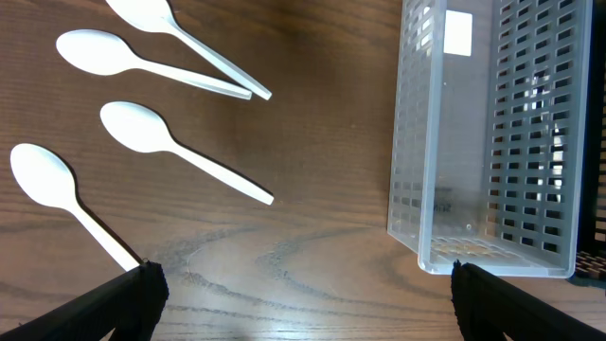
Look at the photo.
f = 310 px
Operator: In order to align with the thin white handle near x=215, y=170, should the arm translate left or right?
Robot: Left
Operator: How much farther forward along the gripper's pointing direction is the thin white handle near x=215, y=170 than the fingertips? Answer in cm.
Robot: 18.0 cm
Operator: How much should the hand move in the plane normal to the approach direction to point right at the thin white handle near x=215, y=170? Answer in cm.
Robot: 8.1 cm to the left and 5.0 cm down
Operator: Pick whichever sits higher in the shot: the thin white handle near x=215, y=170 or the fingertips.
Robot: The thin white handle near x=215, y=170
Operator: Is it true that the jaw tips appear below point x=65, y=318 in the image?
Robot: No
